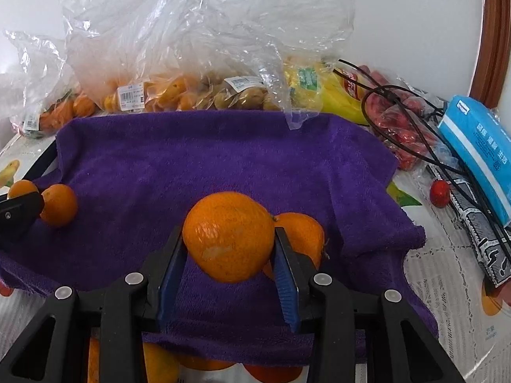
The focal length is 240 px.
From this photo, how wide is the larger orange at (x=227, y=229)? Report lengths in centimeters. Reply in plain English.
Answer:
Somewhere near 4.0 cm.
Need the closer of the purple towel and the larger orange at (x=227, y=229) to the camera. Reply in plain English.
Answer:
The nearer one is the larger orange.
